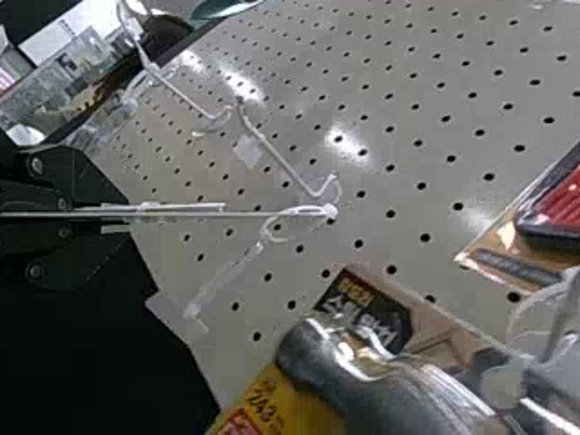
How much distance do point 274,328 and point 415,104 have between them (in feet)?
0.672

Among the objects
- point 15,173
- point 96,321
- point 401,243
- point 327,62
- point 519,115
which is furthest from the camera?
point 327,62

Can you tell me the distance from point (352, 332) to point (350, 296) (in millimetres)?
18

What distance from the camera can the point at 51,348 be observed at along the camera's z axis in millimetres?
293

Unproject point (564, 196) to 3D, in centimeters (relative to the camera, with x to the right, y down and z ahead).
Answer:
(11.2, -0.8, 16.0)

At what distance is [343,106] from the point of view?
0.347 m

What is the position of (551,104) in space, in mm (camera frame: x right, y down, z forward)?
(175, -76, 263)

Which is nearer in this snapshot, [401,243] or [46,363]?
[401,243]

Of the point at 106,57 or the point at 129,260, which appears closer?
the point at 129,260

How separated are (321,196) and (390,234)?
60 millimetres

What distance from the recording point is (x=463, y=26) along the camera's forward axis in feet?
1.142

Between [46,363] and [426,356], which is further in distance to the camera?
[46,363]

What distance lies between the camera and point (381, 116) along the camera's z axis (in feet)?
1.042

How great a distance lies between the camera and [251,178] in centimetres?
33.4

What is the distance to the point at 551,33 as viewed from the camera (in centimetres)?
30.1

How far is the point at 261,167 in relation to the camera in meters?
0.337

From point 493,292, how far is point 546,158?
0.097 metres

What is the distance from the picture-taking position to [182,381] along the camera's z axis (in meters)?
0.254

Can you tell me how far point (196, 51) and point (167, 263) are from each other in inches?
13.87

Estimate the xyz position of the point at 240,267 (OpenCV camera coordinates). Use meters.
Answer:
(-0.036, 0.036, 0.282)

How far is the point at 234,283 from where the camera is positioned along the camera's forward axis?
0.275 m

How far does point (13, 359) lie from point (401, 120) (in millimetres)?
339

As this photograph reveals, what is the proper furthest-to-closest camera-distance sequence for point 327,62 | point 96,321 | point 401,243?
point 327,62, point 96,321, point 401,243
